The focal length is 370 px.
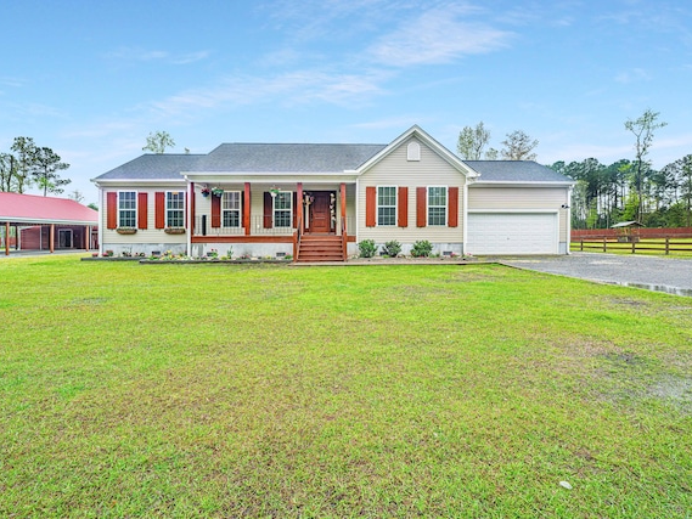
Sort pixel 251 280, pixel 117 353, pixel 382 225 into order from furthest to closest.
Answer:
pixel 382 225 → pixel 251 280 → pixel 117 353

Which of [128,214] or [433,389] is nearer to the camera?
[433,389]

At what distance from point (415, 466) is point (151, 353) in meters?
2.92

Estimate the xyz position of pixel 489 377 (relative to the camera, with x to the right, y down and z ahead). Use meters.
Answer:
(1.19, 0.98, 3.04)

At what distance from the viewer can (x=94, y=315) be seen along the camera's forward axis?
5.37 metres

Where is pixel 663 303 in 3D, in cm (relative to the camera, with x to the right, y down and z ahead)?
(530, 73, 612)

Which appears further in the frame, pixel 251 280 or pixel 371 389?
pixel 251 280

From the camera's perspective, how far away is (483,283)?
28.0ft

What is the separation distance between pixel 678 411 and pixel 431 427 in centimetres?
174

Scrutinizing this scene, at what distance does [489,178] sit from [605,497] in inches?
753

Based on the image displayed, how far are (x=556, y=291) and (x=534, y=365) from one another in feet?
15.8

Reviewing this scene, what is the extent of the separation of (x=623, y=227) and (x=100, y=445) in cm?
4736

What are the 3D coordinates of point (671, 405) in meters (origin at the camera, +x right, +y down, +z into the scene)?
(2.29, 1.02, 2.57)

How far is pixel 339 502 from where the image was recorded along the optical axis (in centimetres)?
164

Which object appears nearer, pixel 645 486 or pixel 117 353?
pixel 645 486

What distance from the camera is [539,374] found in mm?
3110

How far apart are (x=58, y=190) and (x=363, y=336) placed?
52.6 meters

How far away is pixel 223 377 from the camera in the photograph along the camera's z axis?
307cm

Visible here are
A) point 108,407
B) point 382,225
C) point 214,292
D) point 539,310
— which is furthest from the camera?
point 382,225

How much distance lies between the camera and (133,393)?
109 inches

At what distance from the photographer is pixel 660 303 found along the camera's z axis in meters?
6.13

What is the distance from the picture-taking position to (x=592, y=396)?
8.90 ft

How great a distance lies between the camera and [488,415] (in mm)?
2408
